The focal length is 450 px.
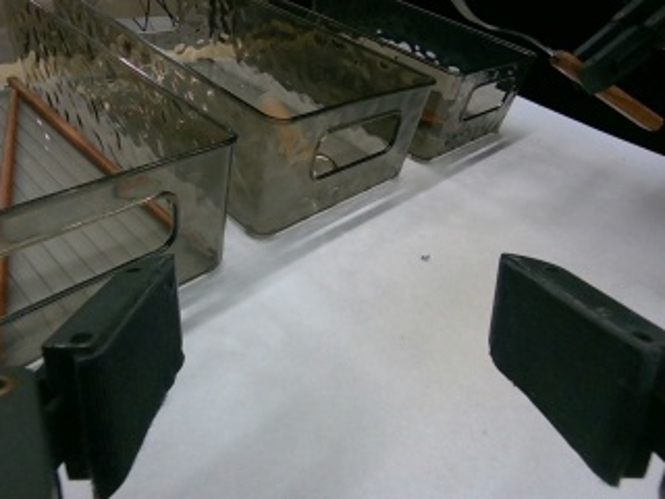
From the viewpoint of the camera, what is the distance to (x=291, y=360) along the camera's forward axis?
0.678 feet

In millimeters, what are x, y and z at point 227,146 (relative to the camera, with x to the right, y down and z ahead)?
(-45, -44, 191)

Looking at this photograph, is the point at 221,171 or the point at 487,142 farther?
the point at 487,142

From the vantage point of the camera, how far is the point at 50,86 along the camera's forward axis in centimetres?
30.6

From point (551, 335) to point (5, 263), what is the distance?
0.746 feet

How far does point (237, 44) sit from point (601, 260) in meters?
0.375

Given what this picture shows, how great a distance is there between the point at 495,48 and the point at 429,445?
0.398 metres

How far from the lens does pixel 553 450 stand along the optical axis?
202mm

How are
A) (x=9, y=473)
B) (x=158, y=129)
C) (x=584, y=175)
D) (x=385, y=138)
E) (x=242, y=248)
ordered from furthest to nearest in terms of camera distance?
(x=584, y=175) > (x=385, y=138) > (x=242, y=248) > (x=158, y=129) > (x=9, y=473)

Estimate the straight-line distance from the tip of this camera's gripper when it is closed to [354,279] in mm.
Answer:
145

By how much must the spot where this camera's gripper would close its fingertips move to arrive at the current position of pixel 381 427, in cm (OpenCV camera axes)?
(1.9, 6.7, 7.7)

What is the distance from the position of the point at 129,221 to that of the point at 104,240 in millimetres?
20

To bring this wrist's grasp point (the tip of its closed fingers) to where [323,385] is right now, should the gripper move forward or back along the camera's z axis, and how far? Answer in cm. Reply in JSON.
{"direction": "forward", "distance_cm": 8.6}

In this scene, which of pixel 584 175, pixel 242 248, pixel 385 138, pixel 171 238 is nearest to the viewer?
pixel 171 238

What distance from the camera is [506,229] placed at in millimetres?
333

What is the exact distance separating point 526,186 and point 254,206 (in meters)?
0.254

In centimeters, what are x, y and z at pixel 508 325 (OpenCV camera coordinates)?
(3.7, 1.6, 9.7)

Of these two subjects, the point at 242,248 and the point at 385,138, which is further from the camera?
the point at 385,138

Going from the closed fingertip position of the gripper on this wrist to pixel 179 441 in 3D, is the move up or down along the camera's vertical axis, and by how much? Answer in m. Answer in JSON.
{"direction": "down", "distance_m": 0.065}

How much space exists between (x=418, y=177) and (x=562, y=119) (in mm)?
282

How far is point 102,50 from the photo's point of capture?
0.244 m

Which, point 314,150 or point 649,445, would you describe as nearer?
point 649,445

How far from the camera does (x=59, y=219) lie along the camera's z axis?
5.75 inches

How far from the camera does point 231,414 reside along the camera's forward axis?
0.180 metres

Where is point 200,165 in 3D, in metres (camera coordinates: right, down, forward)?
(-0.055, -0.035, 0.185)

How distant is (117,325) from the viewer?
6.8cm

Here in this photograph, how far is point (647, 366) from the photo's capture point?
6.8 centimetres
